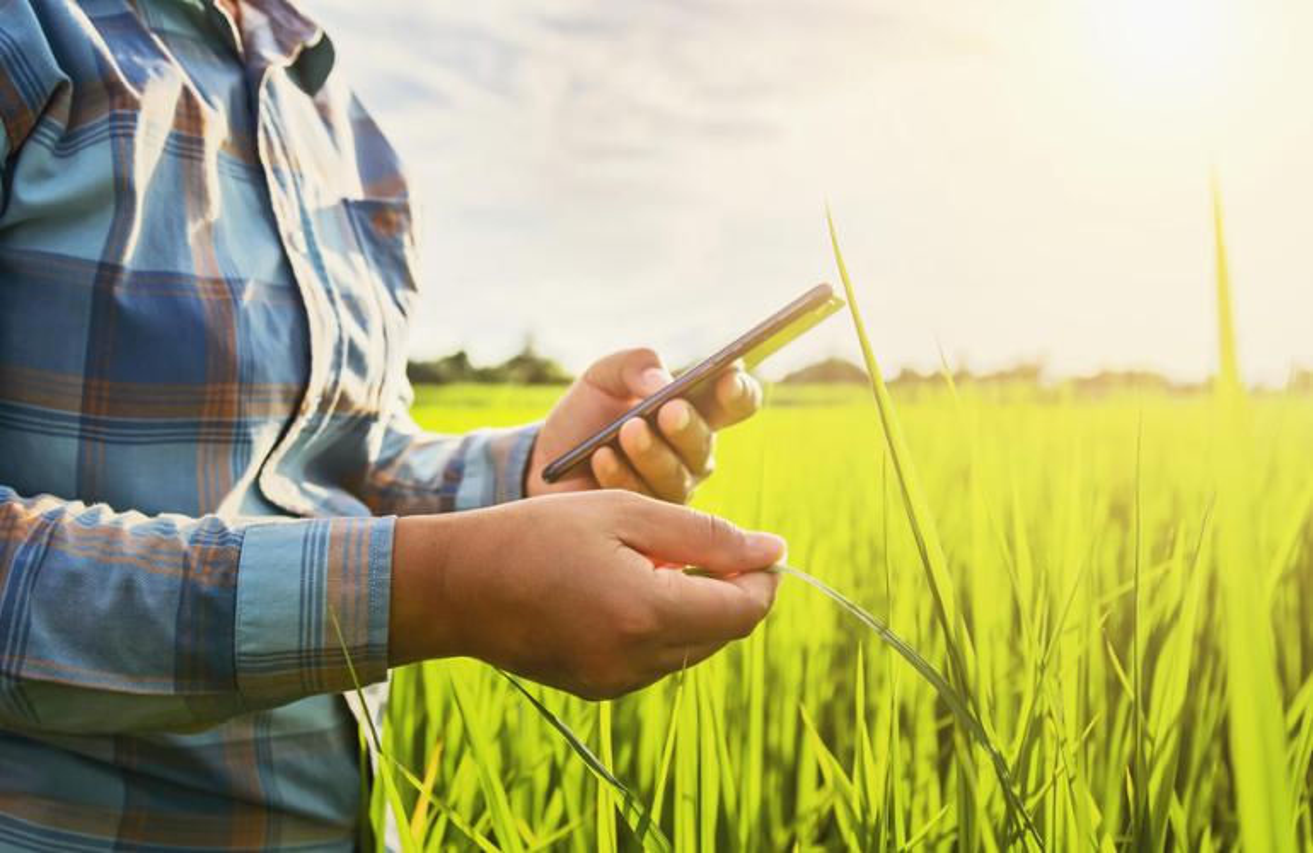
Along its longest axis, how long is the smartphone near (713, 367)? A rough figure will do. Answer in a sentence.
From one end to the other, the smartphone near (713, 367) is roughly 145 mm.
